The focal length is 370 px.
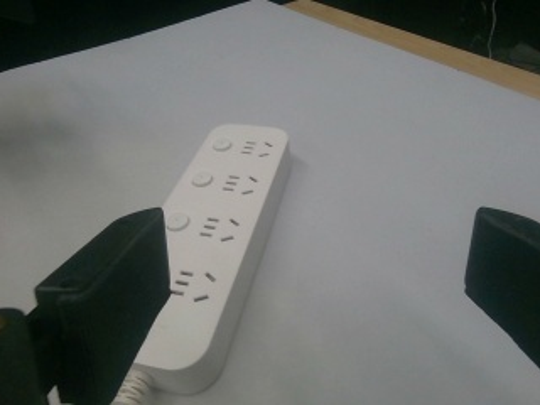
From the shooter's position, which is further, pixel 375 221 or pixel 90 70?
pixel 90 70

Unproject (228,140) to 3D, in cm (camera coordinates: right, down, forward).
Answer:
(-3.4, -5.0, 30.0)

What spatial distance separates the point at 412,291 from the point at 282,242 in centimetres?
9.2

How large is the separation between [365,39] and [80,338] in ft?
1.806

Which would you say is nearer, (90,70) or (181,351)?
(181,351)

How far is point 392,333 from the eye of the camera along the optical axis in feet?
0.696

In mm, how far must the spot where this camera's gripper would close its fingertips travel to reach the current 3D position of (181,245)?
134

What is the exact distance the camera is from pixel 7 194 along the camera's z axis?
31.8 centimetres

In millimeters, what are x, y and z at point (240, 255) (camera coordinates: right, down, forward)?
(-17, 32, 218)

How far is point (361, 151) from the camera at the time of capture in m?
0.336

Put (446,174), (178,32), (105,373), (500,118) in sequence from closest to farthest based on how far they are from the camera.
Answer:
(105,373)
(446,174)
(500,118)
(178,32)

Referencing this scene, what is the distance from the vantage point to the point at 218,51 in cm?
51.5

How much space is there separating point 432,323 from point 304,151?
184mm

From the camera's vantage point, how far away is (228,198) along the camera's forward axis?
255 millimetres

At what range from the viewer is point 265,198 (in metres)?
0.253

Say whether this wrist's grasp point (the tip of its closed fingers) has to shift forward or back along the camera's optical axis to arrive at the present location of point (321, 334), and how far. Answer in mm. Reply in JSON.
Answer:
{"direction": "forward", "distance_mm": 102}

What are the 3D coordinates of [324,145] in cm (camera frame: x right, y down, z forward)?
(5.2, -5.3, 34.4)

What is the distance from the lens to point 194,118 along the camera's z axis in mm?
391

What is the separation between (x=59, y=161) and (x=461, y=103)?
0.409 m

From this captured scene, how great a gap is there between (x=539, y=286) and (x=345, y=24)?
594 mm

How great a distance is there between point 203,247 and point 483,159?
0.838ft

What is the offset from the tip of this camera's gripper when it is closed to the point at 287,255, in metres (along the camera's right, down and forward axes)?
(0.002, 0.031, 0.144)

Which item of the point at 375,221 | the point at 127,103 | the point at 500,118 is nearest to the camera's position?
the point at 375,221

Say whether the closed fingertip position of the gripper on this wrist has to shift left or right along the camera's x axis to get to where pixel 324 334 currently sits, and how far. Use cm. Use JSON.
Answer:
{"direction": "right", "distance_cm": 2.1}

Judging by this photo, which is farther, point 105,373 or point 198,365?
point 198,365

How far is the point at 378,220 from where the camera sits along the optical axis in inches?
10.82

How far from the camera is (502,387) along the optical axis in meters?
0.188
